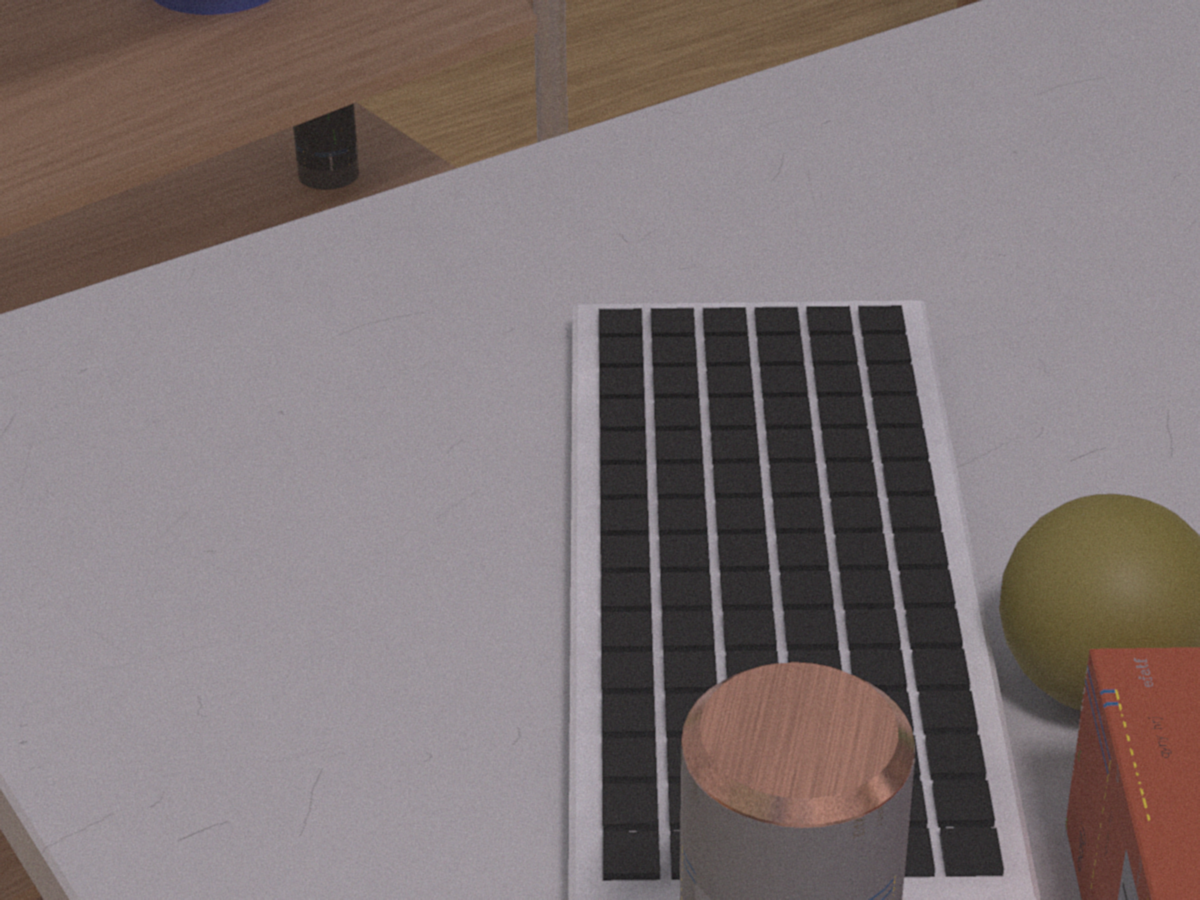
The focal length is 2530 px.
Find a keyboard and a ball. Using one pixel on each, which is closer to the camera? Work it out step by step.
Keyboard: at (769, 554), depth ≈ 81.5 cm
Ball: at (1099, 588), depth ≈ 73.2 cm
Comparison: 73.2 < 81.5
Closer to the camera: ball
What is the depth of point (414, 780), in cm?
75.3
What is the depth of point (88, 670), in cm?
79.4
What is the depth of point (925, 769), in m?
0.735
